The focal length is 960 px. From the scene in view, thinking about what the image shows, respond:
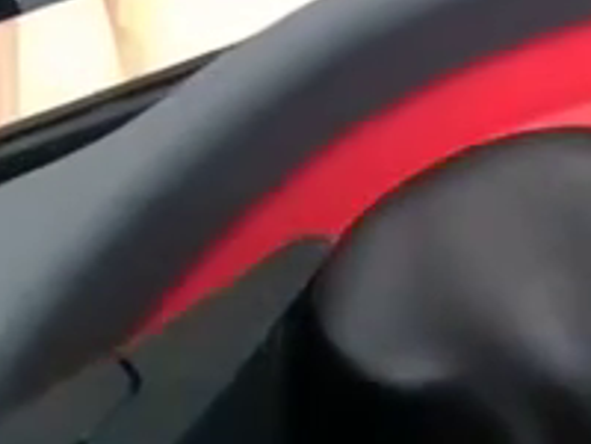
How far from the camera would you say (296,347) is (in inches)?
3.71

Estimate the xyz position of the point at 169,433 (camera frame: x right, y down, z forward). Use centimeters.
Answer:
(-0.8, 1.4, 6.9)

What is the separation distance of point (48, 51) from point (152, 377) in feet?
1.431

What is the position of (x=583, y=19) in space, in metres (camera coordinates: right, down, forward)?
(0.039, -0.028, 0.126)

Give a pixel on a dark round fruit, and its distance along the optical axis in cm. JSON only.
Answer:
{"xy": [559, 359], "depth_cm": 7.9}

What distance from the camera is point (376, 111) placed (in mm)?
124

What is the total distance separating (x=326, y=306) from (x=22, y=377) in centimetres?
3.3

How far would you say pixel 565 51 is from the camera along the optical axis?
0.418ft

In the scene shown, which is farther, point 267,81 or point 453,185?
point 267,81

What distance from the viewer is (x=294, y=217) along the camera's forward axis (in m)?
0.122

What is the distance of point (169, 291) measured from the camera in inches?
4.53

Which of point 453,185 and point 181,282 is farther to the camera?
point 181,282

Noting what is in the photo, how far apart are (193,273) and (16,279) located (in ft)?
0.065

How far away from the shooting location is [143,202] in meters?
0.112

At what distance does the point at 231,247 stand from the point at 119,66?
36.2cm

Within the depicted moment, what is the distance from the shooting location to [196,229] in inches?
4.56

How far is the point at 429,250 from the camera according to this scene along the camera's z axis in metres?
0.089
